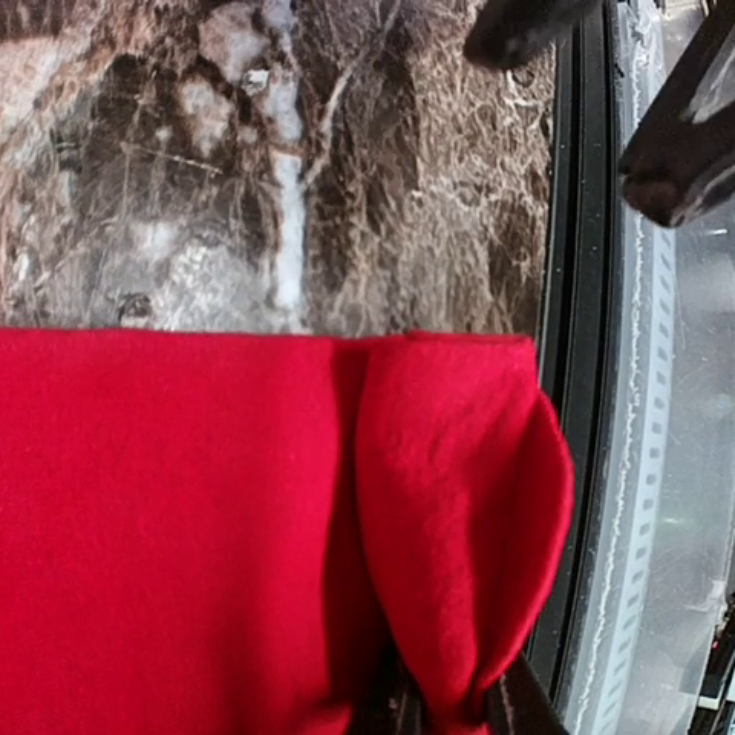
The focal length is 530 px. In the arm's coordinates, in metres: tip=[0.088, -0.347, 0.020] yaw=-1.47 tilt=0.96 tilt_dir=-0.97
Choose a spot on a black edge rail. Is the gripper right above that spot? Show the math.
Black edge rail: at (584, 259)
Where the gripper would land: (411, 628)
Error right in the picture ≈ 0.082 m
Error up in the picture ≈ 0.084 m
Picture right, in the arm's axes = (cos(yaw), sin(yaw)) = (cos(-1.47), sin(-1.47)) = (0.101, -0.995)
Picture up, in the arm's axes = (-sin(yaw), cos(yaw)) = (0.995, 0.101)
Move = error right * picture right + error up * picture up = 0.082 * (0.101, -0.995) + 0.084 * (0.995, 0.101) = (0.092, -0.073) m
New position = tip + move = (0.088, -0.347) + (0.092, -0.073) = (0.180, -0.420) m
Length of the move = sqrt(0.092^2 + (-0.073)^2) = 0.117 m
Lined up (within 0.02 m)? 0.117 >= 0.02, so no
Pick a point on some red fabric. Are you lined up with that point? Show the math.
Red fabric: at (210, 521)
Where the gripper would land: (411, 628)
Error right in the picture ≈ -0.042 m
Error up in the picture ≈ 0.033 m
Picture right, in the arm's axes = (cos(yaw), sin(yaw)) = (cos(-1.47), sin(-1.47)) = (0.101, -0.995)
Picture up, in the arm's axes = (-sin(yaw), cos(yaw)) = (0.995, 0.101)
Move = error right * picture right + error up * picture up = -0.042 * (0.101, -0.995) + 0.033 * (0.995, 0.101) = (0.029, 0.045) m
New position = tip + move = (0.088, -0.347) + (0.029, 0.045) = (0.117, -0.302) m
Length of the move = sqrt(0.029^2 + 0.045^2) = 0.054 m
Lined up (within 0.02 m)? 0.054 >= 0.02, so no
